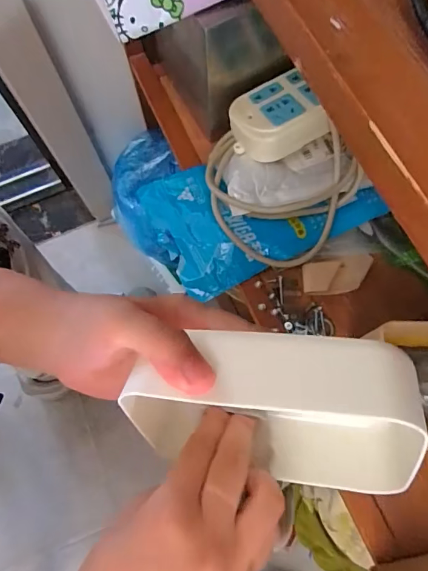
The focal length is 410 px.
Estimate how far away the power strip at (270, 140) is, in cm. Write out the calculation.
Opposite edges: (232, 102), (324, 245)
Physical size ≈ 16.7 cm
Apparent size = sqrt((324 - 232)^2 + (245 - 102)^2) = 170 px
Distance = focal length * physical size / apparent size = 410 * 16.7 / 170 = 40.3 cm
